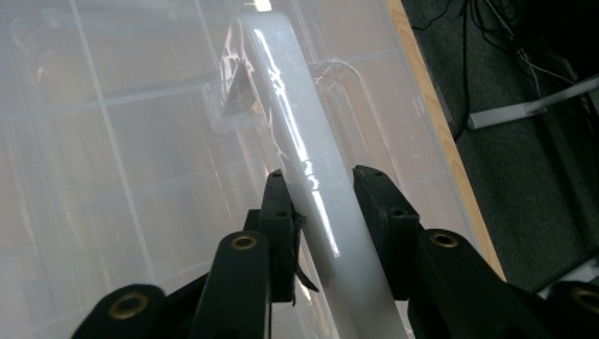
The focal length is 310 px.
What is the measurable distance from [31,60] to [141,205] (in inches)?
6.06

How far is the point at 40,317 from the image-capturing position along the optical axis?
225 millimetres

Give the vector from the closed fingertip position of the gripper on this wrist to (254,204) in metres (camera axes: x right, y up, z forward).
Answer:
(-0.050, -0.026, 0.180)

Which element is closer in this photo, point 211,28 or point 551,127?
point 211,28

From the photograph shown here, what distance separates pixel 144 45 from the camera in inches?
11.41

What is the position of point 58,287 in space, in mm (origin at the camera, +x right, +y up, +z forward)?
(-183, -90, 231)

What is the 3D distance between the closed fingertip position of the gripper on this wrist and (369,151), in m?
0.24

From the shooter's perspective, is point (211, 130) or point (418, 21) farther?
point (418, 21)

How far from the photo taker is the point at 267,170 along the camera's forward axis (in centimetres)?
30.3

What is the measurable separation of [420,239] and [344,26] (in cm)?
35.7

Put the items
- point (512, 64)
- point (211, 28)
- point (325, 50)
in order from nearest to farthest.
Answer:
point (211, 28) → point (325, 50) → point (512, 64)

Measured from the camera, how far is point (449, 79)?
1305 millimetres

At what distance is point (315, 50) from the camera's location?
13.84 inches

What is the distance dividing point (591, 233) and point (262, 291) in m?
1.92

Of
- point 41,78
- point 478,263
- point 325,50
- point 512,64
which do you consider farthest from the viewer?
point 512,64

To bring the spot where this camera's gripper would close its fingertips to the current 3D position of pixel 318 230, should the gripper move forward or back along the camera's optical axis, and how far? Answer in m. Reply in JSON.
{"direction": "back", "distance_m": 0.030}

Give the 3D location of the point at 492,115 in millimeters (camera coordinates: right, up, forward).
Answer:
(825, 232, 1303)

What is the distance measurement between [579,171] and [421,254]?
6.297ft

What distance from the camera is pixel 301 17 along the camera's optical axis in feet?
1.16

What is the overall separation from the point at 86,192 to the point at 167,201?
0.204 feet

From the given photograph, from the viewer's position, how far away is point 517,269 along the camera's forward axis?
1.22 m

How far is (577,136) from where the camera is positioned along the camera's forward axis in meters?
1.51

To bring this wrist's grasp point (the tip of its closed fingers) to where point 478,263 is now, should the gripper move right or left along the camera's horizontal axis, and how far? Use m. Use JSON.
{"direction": "right", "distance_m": 0.028}

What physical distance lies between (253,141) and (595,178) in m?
1.90

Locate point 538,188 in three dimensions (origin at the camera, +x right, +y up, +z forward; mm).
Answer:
(1064, -85, 1350)

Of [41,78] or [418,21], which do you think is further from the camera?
[418,21]

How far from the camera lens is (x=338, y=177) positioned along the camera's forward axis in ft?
0.28
